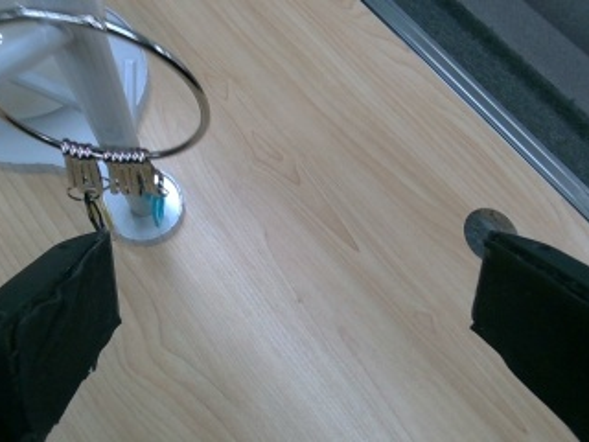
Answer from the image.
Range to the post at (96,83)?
152 mm
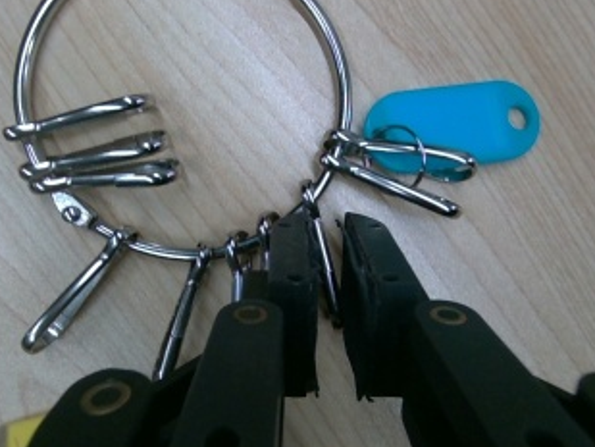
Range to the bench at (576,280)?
115 mm
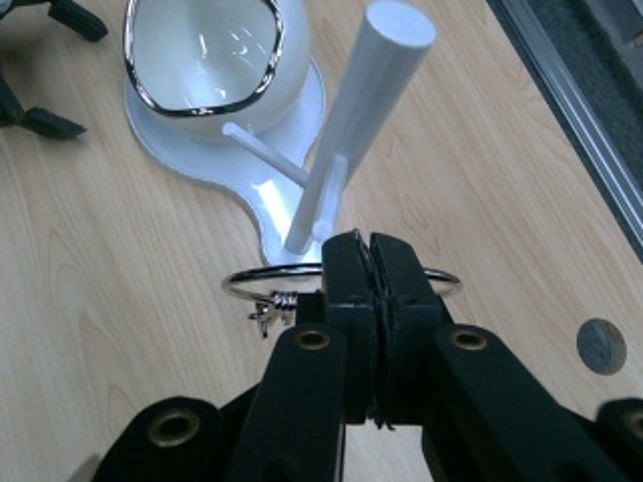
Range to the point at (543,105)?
441 mm
